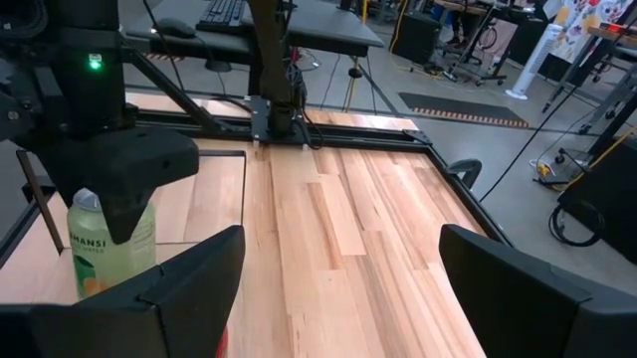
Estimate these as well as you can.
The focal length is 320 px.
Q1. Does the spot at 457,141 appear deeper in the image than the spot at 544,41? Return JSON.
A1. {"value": false}

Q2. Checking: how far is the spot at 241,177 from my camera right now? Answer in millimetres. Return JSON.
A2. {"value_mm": 593}

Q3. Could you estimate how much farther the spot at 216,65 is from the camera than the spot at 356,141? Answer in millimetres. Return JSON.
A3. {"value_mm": 284}

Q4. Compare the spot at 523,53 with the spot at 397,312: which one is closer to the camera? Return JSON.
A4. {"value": "spot at 397,312"}

